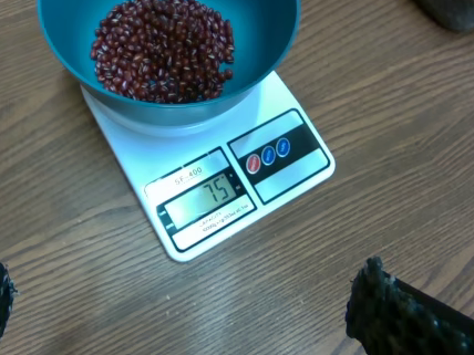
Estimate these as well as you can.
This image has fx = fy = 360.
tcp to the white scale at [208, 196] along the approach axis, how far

about 15.8 centimetres

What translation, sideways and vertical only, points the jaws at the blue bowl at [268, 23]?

right by 5.9 centimetres, up by 4.4 centimetres

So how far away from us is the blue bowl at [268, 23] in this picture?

about 26.2 centimetres

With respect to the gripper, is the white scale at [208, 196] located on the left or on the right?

right

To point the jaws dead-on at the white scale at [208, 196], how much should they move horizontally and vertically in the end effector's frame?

right by 1.6 centimetres, down by 7.2 centimetres

